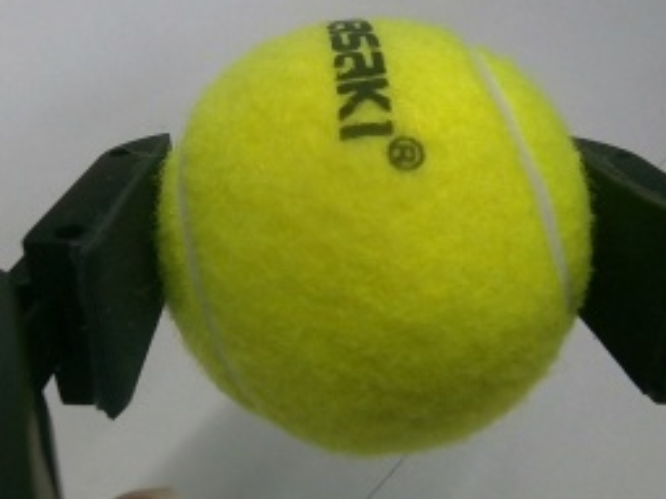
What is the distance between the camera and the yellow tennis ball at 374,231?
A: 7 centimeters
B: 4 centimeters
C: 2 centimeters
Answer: A: 7 centimeters
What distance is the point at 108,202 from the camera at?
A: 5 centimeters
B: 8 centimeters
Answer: B: 8 centimeters
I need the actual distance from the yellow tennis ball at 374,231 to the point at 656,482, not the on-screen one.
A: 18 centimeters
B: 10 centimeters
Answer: A: 18 centimeters
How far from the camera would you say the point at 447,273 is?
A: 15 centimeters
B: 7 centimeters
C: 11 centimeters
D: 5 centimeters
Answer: B: 7 centimeters
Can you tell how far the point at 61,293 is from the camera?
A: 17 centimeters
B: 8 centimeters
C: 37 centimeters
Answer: B: 8 centimeters
